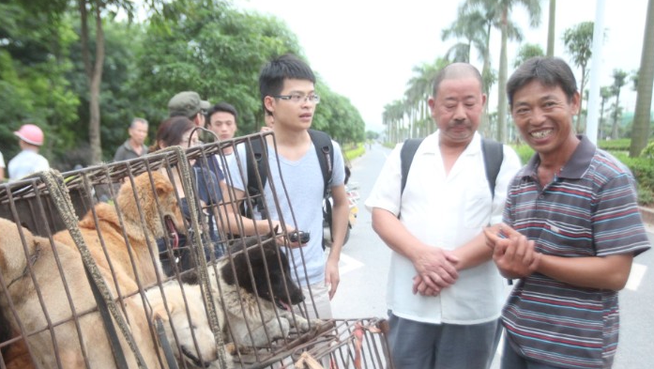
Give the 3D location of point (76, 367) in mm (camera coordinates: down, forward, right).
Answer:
(594, 1539, -815)

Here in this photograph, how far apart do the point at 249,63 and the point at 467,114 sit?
15.8m

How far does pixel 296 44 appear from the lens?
24.3 metres

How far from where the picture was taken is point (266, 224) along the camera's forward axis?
2321 millimetres

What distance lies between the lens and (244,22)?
1792 centimetres

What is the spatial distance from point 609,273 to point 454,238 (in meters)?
0.64

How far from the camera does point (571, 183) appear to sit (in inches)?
77.9

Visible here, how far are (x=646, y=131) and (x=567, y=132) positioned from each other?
15.5m

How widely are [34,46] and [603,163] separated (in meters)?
16.4

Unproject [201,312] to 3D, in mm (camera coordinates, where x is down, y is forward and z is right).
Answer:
(557, 2125, -552)

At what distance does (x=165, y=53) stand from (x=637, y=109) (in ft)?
47.7

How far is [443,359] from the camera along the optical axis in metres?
2.41

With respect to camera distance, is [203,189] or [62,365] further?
[203,189]

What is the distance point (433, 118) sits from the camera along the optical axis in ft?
8.07

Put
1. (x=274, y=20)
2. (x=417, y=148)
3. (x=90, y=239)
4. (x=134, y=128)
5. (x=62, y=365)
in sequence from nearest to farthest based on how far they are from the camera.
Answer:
(x=62, y=365)
(x=90, y=239)
(x=417, y=148)
(x=134, y=128)
(x=274, y=20)

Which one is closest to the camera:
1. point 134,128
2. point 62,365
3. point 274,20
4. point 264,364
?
point 62,365

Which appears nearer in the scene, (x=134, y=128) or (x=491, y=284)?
(x=491, y=284)

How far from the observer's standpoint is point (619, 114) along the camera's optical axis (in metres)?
74.5

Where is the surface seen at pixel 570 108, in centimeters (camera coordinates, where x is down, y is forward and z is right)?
(-30, 212, 97)

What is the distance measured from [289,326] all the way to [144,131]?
18.2 feet

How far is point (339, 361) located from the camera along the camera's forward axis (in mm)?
3433

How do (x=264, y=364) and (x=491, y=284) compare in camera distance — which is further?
(x=491, y=284)

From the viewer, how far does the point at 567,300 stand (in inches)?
78.1
